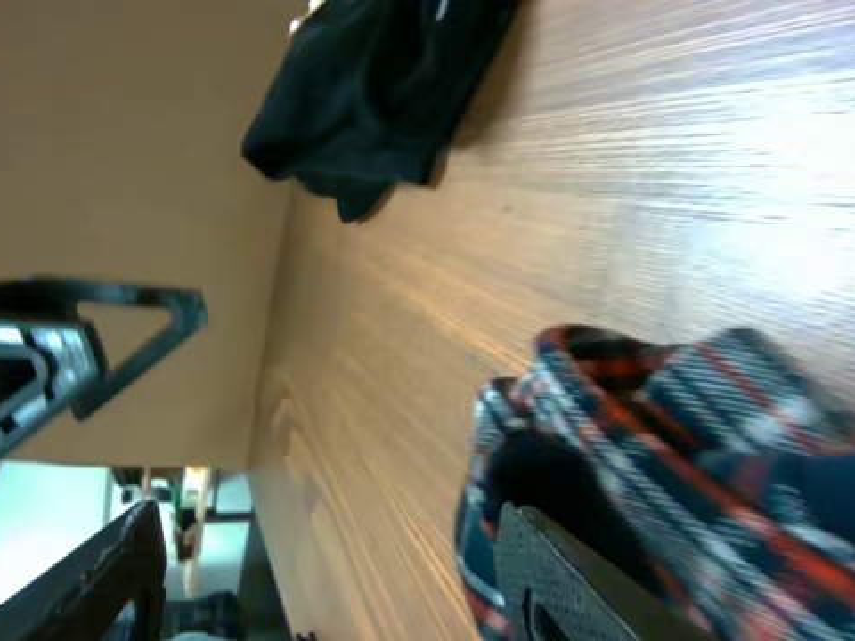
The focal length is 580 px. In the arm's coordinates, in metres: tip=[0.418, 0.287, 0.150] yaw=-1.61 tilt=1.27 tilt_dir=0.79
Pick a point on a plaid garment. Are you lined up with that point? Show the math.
Plaid garment: pixel (693, 421)
Where the gripper would land if lowered straight down: (655, 522)
Gap right in the image ≈ 0.000 m
Gap up in the image ≈ 0.022 m
Image right, in the arm's axes = (cos(yaw), sin(yaw)) = (cos(-1.61), sin(-1.61)) = (-0.039, -0.999)
Image up, in the arm's axes = (-sin(yaw), cos(yaw)) = (0.999, -0.039)
Move = gap right × image right + gap up × image up = 0.000 × (-0.039, -0.999) + 0.022 × (0.999, -0.039) = (0.022, -0.001) m
Goal = tip + move = (0.418, 0.287) + (0.022, -0.001) = (0.440, 0.286) m
Length of the move = √(0.022² + (-0.001)²) = 0.022 m
Lined up (within 0.02 m)? 0.022 ≥ 0.02, so no
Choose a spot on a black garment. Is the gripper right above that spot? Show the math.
Black garment: pixel (389, 59)
Where the gripper would land if lowered straight down: (655, 522)
Gap right in the image ≈ -0.180 m
Gap up in the image ≈ 0.265 m
Image right, in the arm's axes = (cos(yaw), sin(yaw)) = (cos(-1.61), sin(-1.61)) = (-0.039, -0.999)
Image up, in the arm's axes = (-sin(yaw), cos(yaw)) = (0.999, -0.039)
Move = gap right × image right + gap up × image up = -0.180 × (-0.039, -0.999) + 0.265 × (0.999, -0.039) = (0.272, 0.169) m
Goal = tip + move = (0.418, 0.287) + (0.272, 0.169) = (0.690, 0.456) m
Length of the move = √(0.272² + 0.169²) = 0.320 m
Lined up (within 0.02 m)? 0.320 ≥ 0.02, so no
